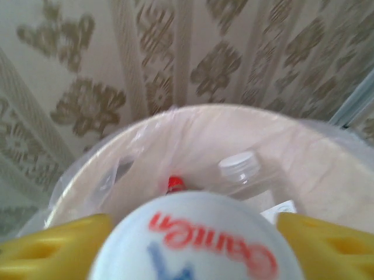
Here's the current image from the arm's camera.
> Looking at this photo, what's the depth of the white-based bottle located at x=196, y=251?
5.6 cm.
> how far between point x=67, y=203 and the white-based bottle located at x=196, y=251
13.5 cm.
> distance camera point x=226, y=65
26.0 cm.
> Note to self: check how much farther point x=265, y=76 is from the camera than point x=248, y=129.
8.4 cm.
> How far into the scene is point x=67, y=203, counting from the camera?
15.8 cm.
